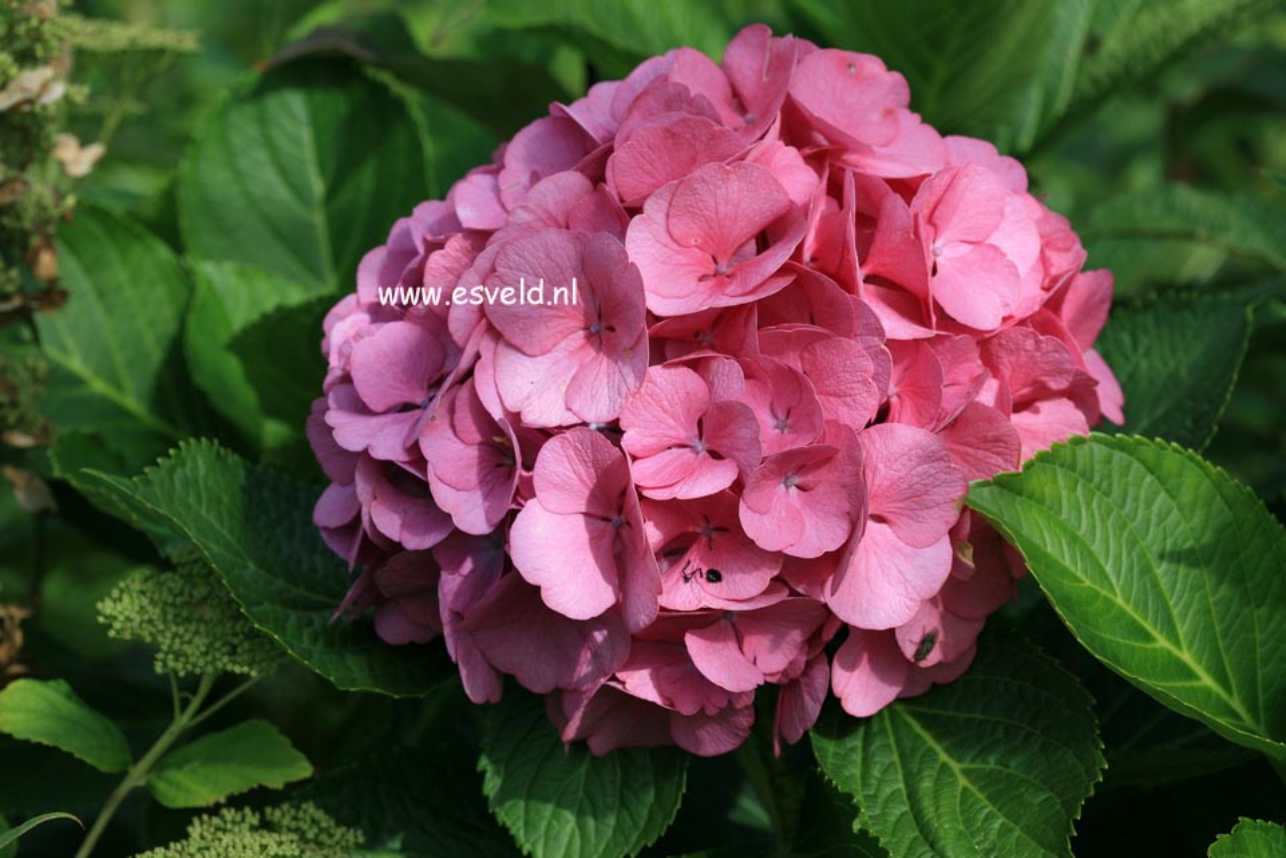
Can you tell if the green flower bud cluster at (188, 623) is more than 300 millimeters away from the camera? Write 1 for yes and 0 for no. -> 1
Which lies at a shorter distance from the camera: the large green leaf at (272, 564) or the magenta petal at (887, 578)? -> the magenta petal
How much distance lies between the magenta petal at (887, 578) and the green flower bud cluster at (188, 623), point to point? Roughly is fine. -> 17 centimeters
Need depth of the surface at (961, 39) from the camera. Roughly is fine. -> 56 centimeters
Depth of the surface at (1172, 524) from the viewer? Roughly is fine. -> 43 centimeters
